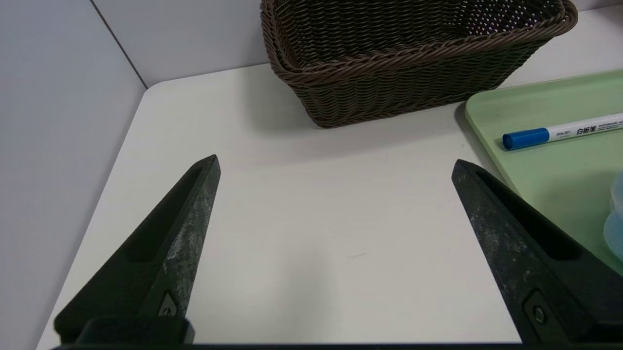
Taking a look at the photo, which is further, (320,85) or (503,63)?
(503,63)

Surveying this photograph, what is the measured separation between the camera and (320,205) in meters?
0.31

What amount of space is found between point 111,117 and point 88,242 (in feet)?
0.57

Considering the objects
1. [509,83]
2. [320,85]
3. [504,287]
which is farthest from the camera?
[509,83]

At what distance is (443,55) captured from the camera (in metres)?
0.28

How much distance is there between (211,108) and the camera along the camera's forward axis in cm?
43.7

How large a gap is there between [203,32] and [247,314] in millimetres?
386

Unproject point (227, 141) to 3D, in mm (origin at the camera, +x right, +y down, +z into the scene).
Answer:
(-103, -44, 388)

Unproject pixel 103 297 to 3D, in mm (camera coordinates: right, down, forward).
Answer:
(-43, 25, 65)

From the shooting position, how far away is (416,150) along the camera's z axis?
33.6 centimetres

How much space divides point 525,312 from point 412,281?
0.18 meters

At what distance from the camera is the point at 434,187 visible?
304 millimetres

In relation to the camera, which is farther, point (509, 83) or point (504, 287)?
point (509, 83)

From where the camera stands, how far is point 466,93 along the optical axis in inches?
14.20

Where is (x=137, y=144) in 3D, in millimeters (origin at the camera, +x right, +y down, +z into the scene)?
(-229, -44, 411)

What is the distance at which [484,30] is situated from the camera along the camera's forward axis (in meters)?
0.40

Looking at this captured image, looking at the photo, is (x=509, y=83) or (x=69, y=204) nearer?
(x=69, y=204)

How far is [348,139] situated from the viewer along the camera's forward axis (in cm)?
36.1

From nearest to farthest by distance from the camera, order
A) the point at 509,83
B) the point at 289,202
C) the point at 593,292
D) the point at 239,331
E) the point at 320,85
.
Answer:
the point at 593,292, the point at 239,331, the point at 320,85, the point at 289,202, the point at 509,83

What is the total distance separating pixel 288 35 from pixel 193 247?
0.38m

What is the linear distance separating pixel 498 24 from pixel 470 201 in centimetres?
36.8

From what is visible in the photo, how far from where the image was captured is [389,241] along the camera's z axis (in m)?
0.28

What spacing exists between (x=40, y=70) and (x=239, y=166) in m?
0.22
